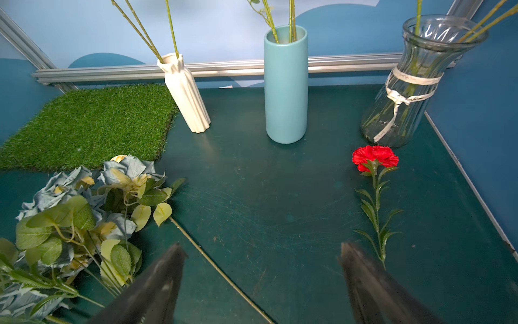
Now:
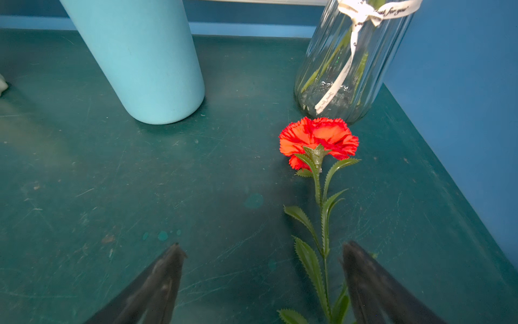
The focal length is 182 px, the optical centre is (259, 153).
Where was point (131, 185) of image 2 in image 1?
[278, 172]
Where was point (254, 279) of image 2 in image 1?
[341, 217]
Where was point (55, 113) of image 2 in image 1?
[234, 136]
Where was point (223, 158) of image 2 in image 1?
[320, 163]
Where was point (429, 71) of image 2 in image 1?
[463, 113]
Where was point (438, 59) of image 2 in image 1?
[469, 106]
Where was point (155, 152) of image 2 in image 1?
[285, 157]
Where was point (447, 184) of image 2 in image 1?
[464, 189]
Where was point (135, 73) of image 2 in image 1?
[286, 122]
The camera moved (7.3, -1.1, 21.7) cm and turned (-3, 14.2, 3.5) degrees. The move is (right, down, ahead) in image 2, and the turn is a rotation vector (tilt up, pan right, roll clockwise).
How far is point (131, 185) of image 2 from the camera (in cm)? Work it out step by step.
In image 1: (278, 172)
Lens distortion: small
Corrected for the turn = (278, 172) rotated by (3, -14.2, -3.5) degrees = (234, 163)
Shift in x = 234 − 131 = 103 px
Pixels from centre = 234 − 259 = -25 px
Depth = (focal length × move right − pixels from centre × move ahead) / shift = (182 × 7.3 − (-25) × 21.7) / 103 = (1328.6 − (-542.5)) / 103 = 1871.1 / 103 = 18.2 cm
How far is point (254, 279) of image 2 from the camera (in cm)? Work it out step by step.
In image 1: (341, 217)
Lens distortion: small, but non-square pixels can throw off triangulation
Estimated depth ≈ 14.8 cm
